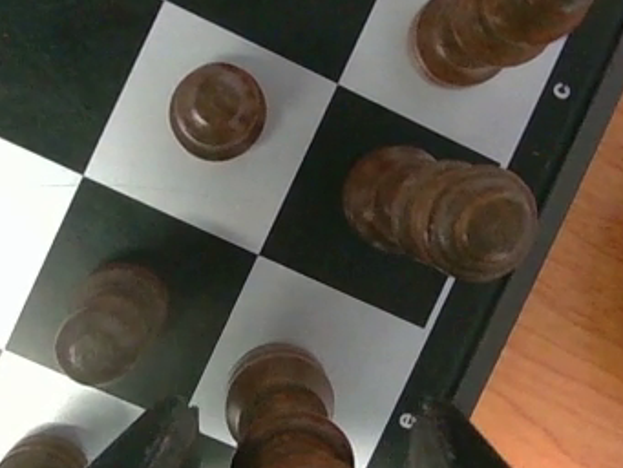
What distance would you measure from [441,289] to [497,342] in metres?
0.01

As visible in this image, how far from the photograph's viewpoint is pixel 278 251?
0.398 feet

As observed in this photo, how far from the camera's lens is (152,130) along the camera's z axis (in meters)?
0.12

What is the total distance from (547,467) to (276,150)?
8.8cm

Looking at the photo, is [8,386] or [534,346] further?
[534,346]

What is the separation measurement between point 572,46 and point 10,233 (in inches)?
3.95

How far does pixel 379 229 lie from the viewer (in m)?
0.11

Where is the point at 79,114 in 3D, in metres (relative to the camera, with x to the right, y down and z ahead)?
(-0.038, -0.020, 0.115)

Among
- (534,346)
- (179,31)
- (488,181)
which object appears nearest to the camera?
(488,181)

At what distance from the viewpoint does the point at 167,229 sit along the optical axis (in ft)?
0.39

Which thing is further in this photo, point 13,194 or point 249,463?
point 13,194

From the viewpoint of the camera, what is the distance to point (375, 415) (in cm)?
12.7

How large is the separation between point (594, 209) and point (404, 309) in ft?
0.16

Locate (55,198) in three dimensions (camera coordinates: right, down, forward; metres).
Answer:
(-0.042, -0.006, 0.116)

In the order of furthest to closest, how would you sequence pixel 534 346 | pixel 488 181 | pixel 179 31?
1. pixel 534 346
2. pixel 179 31
3. pixel 488 181

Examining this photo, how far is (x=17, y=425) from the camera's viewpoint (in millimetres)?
120

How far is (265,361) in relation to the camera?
118 millimetres

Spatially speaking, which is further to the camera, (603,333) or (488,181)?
(603,333)

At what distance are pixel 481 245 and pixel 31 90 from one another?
7.8 cm

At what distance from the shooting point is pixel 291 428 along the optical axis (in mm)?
92

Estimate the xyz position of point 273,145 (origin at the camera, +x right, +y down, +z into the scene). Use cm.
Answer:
(-0.6, -1.5, 11.9)

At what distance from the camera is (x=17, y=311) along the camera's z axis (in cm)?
11.8
